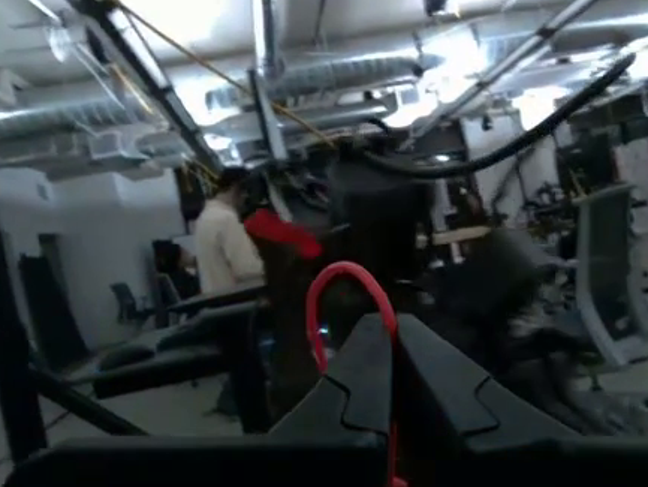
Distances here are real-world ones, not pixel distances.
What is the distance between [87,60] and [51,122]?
3.316ft

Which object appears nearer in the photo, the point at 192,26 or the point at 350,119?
the point at 192,26

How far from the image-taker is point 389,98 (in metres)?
5.21

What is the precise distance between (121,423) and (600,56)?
5.84m

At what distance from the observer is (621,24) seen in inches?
183.34

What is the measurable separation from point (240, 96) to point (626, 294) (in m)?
3.80

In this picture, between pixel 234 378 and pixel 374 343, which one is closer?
pixel 374 343

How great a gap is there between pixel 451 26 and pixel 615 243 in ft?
10.71

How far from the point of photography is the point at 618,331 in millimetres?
1851

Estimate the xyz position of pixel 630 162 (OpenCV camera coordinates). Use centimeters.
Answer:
(343.6, -90.5, 528.2)

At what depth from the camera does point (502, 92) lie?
5.22 m

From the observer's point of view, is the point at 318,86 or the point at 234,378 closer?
the point at 234,378

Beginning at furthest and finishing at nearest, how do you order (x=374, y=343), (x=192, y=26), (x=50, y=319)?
1. (x=50, y=319)
2. (x=192, y=26)
3. (x=374, y=343)

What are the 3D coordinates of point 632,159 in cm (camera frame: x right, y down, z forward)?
(344.9, -93.8, 527.5)

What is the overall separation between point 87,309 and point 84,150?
1638mm

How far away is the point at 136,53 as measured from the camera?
317.6 centimetres

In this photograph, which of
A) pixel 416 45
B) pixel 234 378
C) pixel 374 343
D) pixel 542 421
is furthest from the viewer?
pixel 416 45

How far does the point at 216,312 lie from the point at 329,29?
3.59 metres

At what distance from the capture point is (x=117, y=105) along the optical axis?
14.511ft

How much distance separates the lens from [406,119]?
5.28 m

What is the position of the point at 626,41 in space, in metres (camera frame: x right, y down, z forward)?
(3.100, -2.072, 4.848)

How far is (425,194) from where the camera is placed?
29.2cm

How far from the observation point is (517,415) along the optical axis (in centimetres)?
6.2
